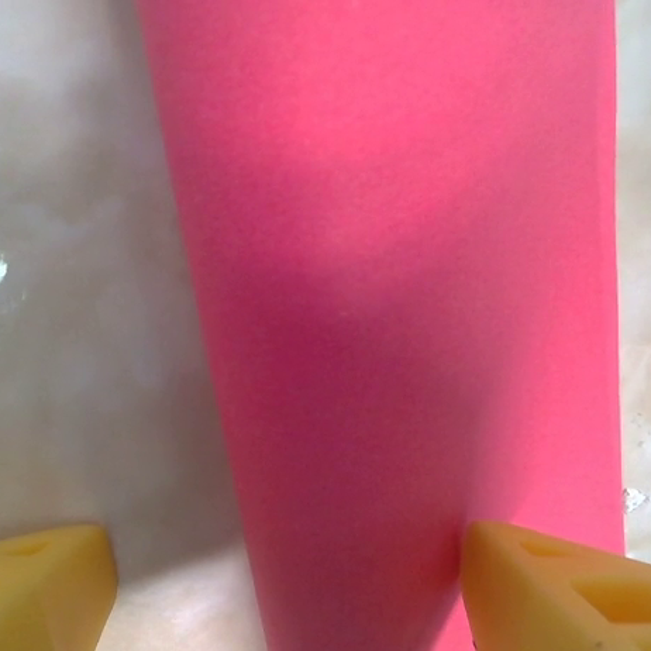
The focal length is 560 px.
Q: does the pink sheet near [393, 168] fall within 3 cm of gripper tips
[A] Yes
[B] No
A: B
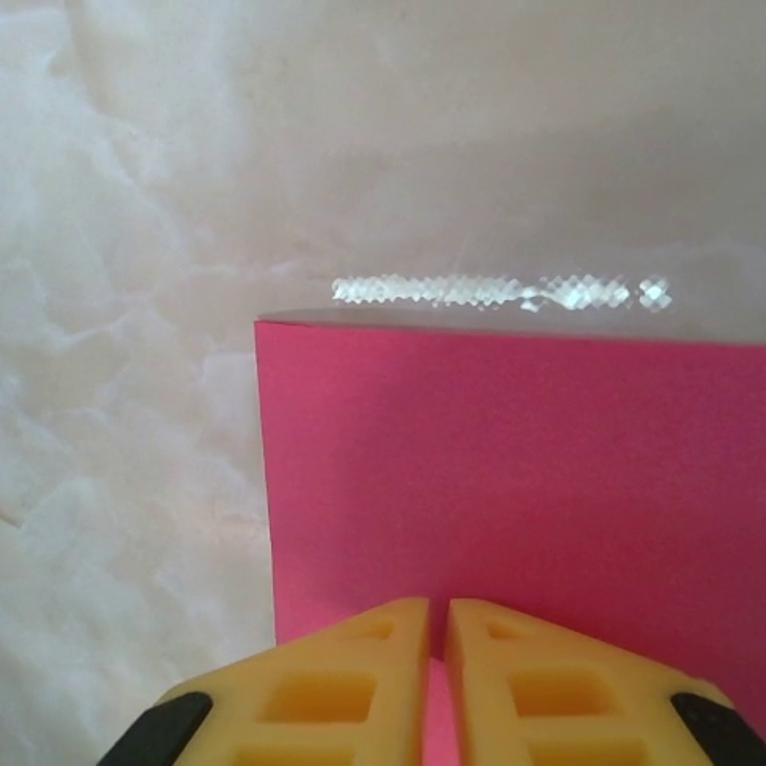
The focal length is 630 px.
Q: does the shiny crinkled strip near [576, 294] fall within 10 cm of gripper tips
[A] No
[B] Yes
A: B
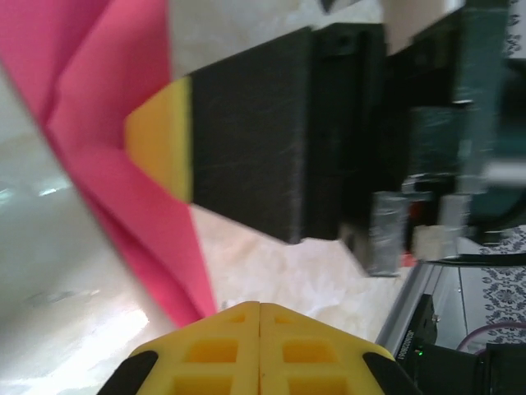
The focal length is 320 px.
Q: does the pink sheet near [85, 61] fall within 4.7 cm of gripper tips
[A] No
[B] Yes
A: A
